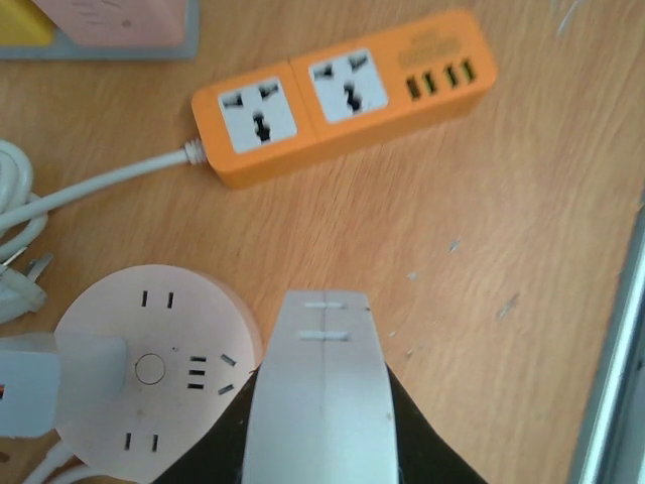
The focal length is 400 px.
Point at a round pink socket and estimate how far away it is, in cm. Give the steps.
Position in the image: (151, 368)
Opposite edges: (64, 443), (223, 284)
Size in pixels = sqrt((223 - 64)**2 + (443 - 284)**2) = 225 px
Actual size ~ 10.1 cm
Distance = focal length * actual size / size in pixels = 400 * 10.1 / 225 = 18.0 cm
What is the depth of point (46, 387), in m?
0.14
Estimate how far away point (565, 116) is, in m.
0.24
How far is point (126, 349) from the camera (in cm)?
18.6
